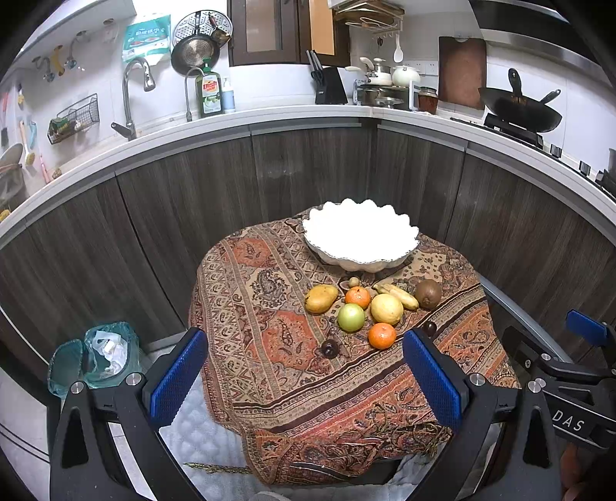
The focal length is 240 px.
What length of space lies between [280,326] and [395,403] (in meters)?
0.24

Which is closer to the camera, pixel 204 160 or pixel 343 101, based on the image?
pixel 204 160

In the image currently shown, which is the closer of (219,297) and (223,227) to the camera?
(219,297)

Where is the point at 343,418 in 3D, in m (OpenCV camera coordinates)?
(0.053, 0.218, 0.275)

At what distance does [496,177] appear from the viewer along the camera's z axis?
0.41 meters

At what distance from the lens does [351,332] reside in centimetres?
39.6

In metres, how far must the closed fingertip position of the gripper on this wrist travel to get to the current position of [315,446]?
0.22

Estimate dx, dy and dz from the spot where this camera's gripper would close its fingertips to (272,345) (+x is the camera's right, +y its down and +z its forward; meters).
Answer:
(-0.056, 0.106, 0.249)

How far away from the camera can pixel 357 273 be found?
0.52m

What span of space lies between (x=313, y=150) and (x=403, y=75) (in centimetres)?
76.9

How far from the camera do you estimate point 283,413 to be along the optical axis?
0.28 meters

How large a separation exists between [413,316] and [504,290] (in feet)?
1.16

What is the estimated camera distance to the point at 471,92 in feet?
2.22

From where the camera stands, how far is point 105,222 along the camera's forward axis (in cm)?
49.4

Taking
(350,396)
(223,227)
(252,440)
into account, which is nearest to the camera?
(252,440)

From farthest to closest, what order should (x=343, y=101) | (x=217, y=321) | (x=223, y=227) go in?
(x=343, y=101) → (x=223, y=227) → (x=217, y=321)

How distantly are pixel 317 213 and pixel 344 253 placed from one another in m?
0.14

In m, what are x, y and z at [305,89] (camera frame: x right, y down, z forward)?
(-0.002, -0.936, 1.048)

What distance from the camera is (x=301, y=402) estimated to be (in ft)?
0.96

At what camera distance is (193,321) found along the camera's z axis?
0.44 metres

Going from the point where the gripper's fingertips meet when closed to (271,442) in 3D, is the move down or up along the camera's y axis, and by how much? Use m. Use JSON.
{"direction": "down", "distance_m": 0.177}

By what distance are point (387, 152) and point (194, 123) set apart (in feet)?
2.03

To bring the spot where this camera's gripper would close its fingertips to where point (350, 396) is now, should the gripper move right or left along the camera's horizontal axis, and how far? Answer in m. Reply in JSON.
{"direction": "right", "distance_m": 0.066}

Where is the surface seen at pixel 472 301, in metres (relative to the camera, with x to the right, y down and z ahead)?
(0.370, 0.088, 0.425)

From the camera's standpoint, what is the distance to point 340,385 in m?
0.32

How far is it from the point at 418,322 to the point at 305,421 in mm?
268
